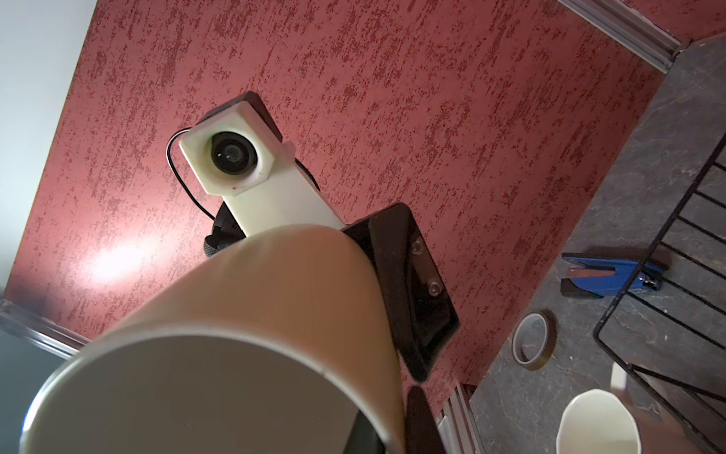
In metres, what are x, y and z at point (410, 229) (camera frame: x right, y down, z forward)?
(0.026, 0.001, 0.178)

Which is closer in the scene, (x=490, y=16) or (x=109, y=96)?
(x=490, y=16)

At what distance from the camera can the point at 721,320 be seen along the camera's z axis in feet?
1.024

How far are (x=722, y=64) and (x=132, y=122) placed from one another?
3.187ft

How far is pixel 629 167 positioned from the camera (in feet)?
1.705

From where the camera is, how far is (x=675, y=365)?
338 millimetres

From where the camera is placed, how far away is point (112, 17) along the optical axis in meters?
0.630

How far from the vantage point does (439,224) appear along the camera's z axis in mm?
672

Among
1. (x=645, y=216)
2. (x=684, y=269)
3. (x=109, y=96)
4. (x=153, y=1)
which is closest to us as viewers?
(x=684, y=269)

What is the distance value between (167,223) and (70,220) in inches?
7.49

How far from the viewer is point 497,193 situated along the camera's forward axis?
651 mm

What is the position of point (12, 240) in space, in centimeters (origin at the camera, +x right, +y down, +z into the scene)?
(-69.4, 2.3, 73.5)

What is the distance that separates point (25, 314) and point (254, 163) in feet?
2.941

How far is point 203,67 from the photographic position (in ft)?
2.095

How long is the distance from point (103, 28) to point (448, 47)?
623 millimetres

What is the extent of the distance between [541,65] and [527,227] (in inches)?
11.37

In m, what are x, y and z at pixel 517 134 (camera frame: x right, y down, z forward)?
(0.300, -0.167, 0.624)

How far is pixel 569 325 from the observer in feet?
1.647

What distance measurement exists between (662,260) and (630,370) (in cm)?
22.6

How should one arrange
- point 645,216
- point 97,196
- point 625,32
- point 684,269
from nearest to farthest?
1. point 684,269
2. point 645,216
3. point 625,32
4. point 97,196

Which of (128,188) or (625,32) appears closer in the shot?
(625,32)

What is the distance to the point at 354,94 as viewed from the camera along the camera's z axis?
0.629 meters
